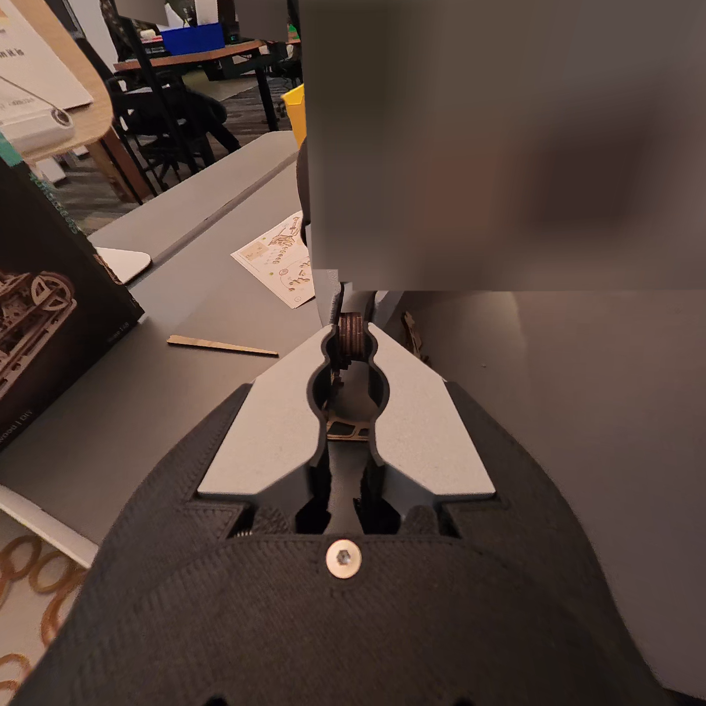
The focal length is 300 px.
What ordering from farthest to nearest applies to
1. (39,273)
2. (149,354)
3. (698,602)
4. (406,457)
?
(149,354) → (39,273) → (698,602) → (406,457)

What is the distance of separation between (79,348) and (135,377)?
0.050 meters

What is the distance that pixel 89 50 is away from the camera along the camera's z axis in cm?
214.6

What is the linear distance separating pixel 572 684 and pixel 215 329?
0.280 metres

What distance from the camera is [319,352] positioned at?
11.1 cm

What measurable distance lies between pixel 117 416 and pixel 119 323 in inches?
3.77

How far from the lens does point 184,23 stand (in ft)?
5.476

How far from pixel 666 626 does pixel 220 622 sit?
17.7 cm

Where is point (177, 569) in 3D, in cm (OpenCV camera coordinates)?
(-2.9, 3.6, 4.9)

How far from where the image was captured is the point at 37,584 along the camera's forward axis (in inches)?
5.82

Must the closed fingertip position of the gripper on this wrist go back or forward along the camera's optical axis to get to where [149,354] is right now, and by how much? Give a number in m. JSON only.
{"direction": "forward", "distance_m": 0.099}

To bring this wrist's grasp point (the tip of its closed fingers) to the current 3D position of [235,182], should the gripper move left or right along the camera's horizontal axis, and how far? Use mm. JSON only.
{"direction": "left", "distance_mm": 203}

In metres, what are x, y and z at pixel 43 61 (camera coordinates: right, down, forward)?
(-0.257, -0.241, 0.245)

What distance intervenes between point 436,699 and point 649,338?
10.73 inches

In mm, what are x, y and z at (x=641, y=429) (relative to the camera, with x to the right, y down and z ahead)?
(166, 44, 170)

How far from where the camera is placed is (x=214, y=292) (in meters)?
0.302

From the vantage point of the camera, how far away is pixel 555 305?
0.801ft

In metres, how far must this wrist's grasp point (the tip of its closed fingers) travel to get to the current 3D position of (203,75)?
3.416

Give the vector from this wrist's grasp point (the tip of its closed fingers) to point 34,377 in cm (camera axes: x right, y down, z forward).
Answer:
(-22.7, 3.2, 5.9)

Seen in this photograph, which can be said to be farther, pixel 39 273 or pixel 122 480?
pixel 39 273

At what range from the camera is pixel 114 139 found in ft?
6.077

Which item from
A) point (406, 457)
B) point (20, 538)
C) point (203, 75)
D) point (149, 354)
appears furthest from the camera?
point (203, 75)

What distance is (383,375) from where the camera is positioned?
98 mm

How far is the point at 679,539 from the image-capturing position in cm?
13.6

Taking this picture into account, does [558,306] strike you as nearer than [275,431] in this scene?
No

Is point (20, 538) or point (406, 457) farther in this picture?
point (20, 538)

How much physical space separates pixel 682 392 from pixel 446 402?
200 mm
